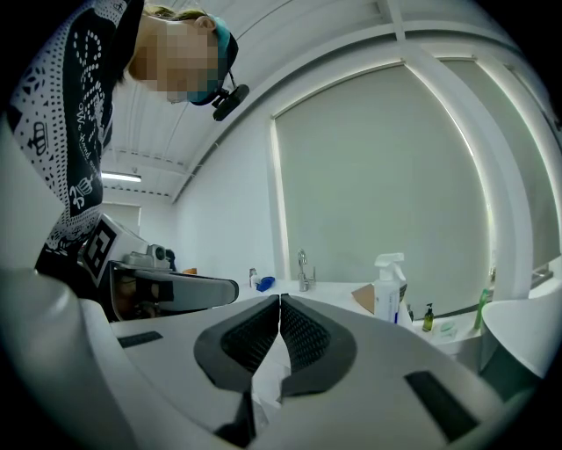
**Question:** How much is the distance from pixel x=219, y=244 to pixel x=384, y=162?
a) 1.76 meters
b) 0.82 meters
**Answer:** a) 1.76 meters

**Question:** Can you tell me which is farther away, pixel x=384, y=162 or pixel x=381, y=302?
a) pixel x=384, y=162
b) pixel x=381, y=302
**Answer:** a) pixel x=384, y=162

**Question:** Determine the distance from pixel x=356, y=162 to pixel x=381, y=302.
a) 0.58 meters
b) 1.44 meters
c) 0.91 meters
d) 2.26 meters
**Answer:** c) 0.91 meters

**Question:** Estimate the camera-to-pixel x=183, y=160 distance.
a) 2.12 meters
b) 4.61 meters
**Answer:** a) 2.12 meters

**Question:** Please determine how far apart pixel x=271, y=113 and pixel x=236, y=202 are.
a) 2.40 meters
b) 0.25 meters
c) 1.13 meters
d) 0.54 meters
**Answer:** c) 1.13 meters

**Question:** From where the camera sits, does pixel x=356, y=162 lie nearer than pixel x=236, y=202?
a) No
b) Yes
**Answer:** b) Yes

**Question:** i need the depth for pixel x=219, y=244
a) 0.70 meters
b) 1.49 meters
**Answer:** b) 1.49 meters

